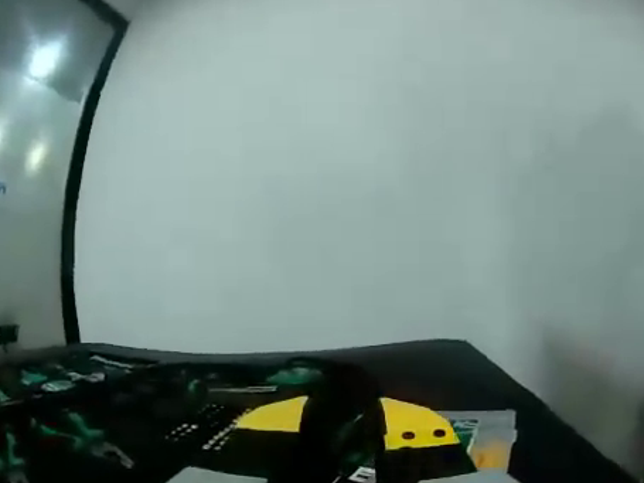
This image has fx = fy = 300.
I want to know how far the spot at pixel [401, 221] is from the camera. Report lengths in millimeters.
Its depth is about 596 mm.
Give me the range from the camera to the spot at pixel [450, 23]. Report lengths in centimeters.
The spot at pixel [450, 23] sits about 62 cm away.
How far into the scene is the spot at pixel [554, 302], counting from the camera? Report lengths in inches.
Its depth is about 19 in.
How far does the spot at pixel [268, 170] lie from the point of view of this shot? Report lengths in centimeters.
Its depth is about 68 cm.
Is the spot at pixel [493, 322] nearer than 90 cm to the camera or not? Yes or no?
yes
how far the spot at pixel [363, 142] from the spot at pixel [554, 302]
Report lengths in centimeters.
I get 55 cm.
